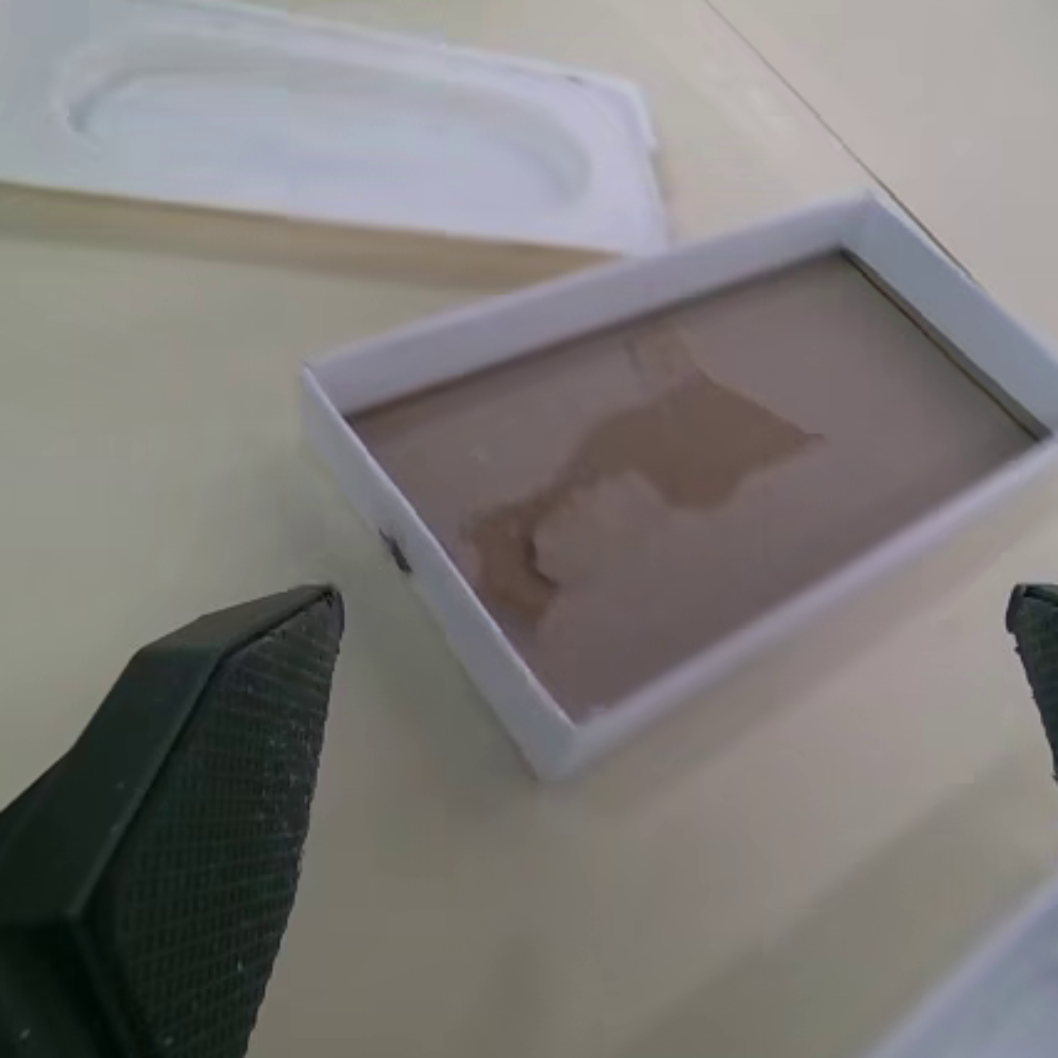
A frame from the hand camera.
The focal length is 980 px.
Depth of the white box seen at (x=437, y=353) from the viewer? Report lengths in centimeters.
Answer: The white box seen at (x=437, y=353) sits about 21.5cm away.
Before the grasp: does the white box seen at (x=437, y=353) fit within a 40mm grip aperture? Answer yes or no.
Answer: No.
